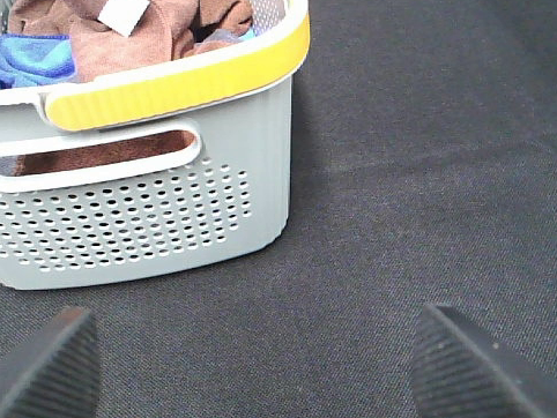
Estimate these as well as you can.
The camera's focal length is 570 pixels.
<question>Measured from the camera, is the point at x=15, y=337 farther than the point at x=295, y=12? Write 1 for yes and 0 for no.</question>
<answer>1</answer>
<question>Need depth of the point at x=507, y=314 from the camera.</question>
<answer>Looks like 39.8 centimetres.</answer>
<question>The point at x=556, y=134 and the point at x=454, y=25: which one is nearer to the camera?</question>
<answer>The point at x=556, y=134, by the look of it.</answer>
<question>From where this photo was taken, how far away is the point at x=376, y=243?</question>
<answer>Roughly 43.8 centimetres.</answer>
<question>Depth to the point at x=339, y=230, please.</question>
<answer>About 44.8 centimetres.</answer>
